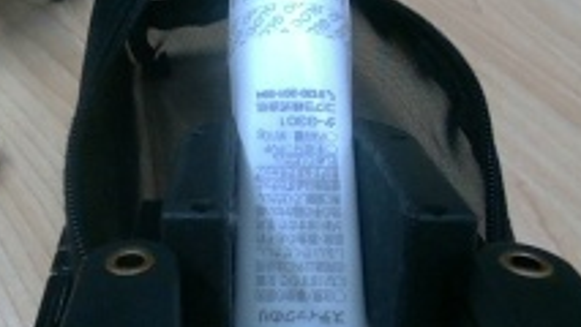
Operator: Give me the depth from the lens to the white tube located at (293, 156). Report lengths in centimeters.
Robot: 9.6 centimeters
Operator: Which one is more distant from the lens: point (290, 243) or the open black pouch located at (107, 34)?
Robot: the open black pouch located at (107, 34)
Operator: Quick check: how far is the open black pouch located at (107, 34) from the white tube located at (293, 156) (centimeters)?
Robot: 6.8 centimeters
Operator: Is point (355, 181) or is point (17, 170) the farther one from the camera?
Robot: point (17, 170)
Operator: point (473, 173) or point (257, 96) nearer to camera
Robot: point (257, 96)
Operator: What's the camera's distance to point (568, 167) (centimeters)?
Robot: 22.5 centimeters
